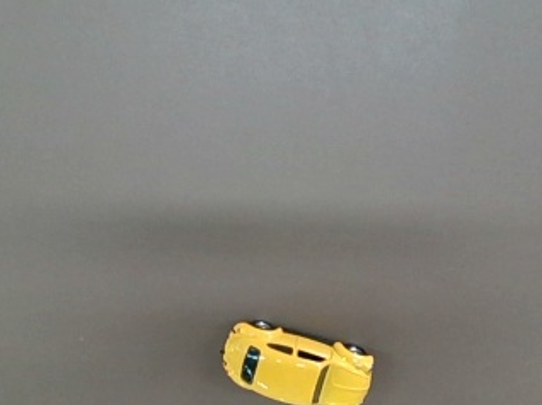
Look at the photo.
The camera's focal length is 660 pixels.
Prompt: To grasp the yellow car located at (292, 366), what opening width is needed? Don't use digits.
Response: five centimetres

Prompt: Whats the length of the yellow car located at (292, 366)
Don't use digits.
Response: ten centimetres

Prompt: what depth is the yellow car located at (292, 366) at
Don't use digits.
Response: forty-four centimetres

